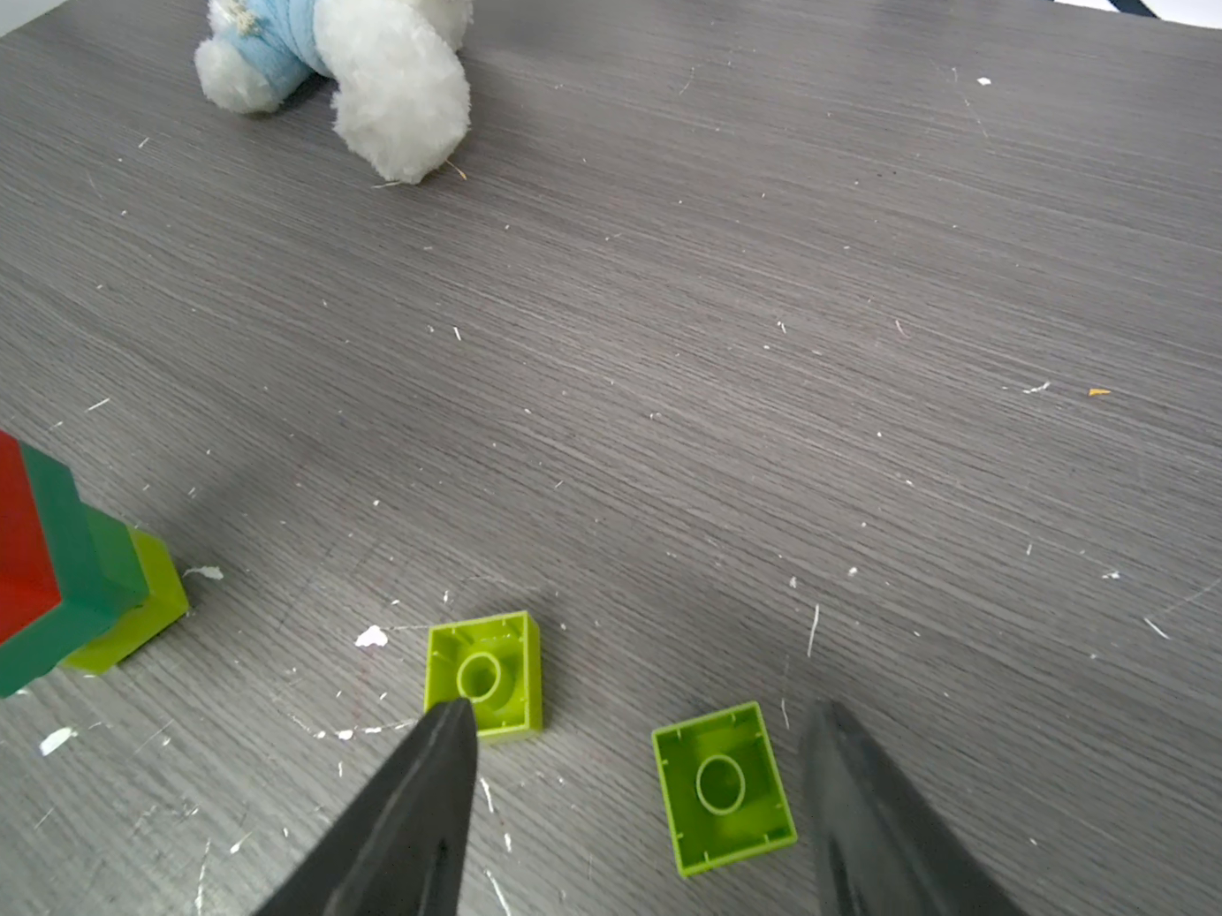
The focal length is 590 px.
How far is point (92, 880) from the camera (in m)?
0.179
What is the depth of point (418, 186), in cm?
34.2
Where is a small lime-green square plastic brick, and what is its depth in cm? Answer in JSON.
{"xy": [723, 792], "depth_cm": 16.0}
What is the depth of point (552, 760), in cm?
18.4
